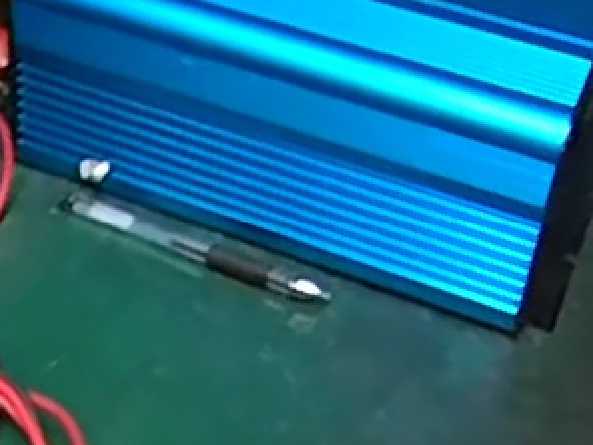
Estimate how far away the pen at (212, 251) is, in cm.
56.5
